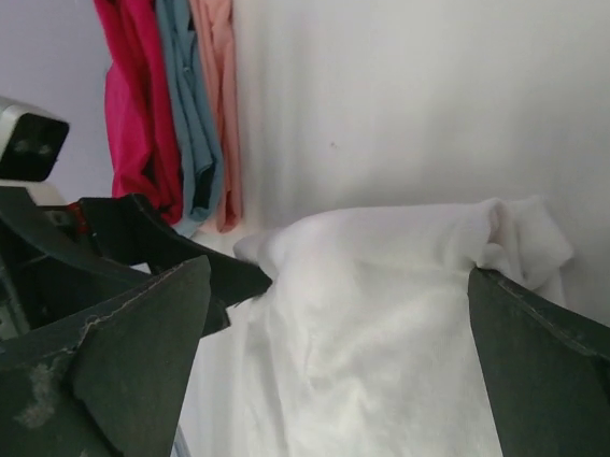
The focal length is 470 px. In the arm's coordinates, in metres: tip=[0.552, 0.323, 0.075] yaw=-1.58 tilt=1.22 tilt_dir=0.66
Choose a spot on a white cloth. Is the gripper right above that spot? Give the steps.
White cloth: pixel (358, 393)
Going straight down, the gripper lands at: (435, 263)
Error right in the picture ≈ -0.053 m
Error up in the picture ≈ -0.069 m
Picture right, in the arm's axes = (cos(yaw), sin(yaw)) = (cos(-1.58), sin(-1.58)) = (-0.009, -1.000)
Picture up, in the arm's axes = (-sin(yaw), cos(yaw)) = (1.000, -0.009)
Move = error right × picture right + error up × picture up = -0.053 × (-0.009, -1.000) + (-0.069) × (1.000, -0.009) = (-0.069, 0.054) m
Target = tip + move = (0.552, 0.323) + (-0.069, 0.054) = (0.483, 0.377) m
Length of the move = √((-0.069)² + 0.054²) = 0.088 m
Lined up (within 0.02 m)? 0.088 ≥ 0.02, so no
